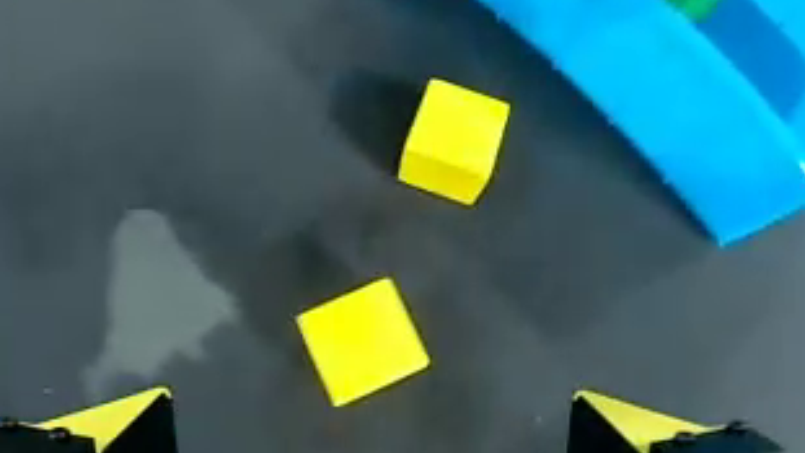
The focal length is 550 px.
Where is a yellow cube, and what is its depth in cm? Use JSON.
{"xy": [456, 135], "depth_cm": 18.3}
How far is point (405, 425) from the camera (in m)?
0.179
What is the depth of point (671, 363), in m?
0.187
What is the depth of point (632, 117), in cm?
20.3
